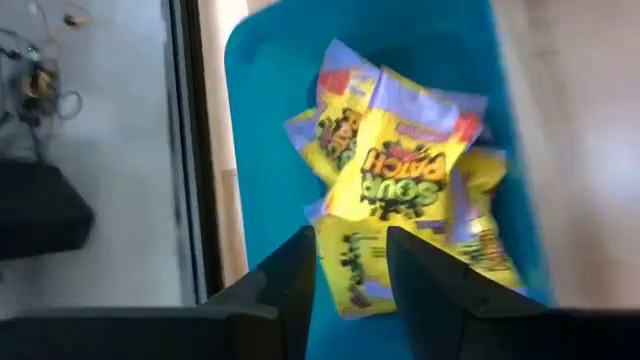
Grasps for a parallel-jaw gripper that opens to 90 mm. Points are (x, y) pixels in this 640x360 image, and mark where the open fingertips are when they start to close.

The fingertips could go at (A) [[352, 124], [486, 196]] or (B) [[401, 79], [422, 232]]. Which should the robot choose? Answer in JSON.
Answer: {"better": "A", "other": "slips"}

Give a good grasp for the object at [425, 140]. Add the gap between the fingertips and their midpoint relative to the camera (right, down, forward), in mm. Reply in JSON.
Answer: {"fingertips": [[333, 156], [493, 208]], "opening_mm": 83, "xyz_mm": [39, -2, 157]}

